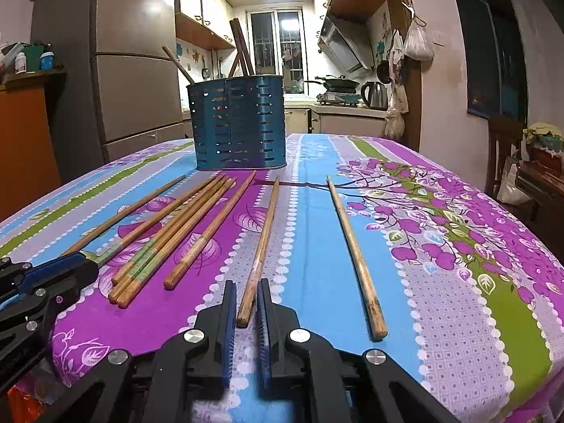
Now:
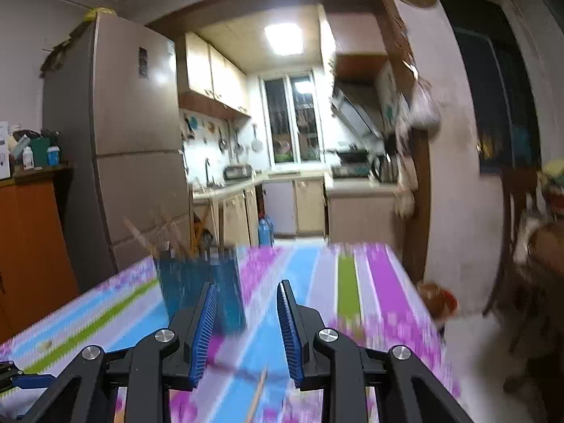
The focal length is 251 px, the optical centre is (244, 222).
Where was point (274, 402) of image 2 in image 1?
[356, 200]
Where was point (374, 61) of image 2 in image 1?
[371, 0]
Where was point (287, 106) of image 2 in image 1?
[274, 40]
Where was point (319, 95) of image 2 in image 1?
[306, 31]
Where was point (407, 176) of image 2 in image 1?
[398, 101]
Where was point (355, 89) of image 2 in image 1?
[347, 24]
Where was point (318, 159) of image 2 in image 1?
[301, 92]
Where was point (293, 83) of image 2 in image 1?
[281, 19]
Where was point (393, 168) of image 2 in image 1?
[383, 96]
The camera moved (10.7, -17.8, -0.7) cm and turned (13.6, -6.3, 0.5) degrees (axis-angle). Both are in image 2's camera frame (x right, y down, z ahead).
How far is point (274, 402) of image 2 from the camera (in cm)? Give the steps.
Same point in image 1: (356, 200)
Lens distortion: too large to triangulate
Depth by eye ≈ 23.4 cm
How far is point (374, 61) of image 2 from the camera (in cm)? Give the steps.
Same point in image 1: (371, 0)
Lens distortion: too large to triangulate
Depth by eye ≈ 129.6 cm
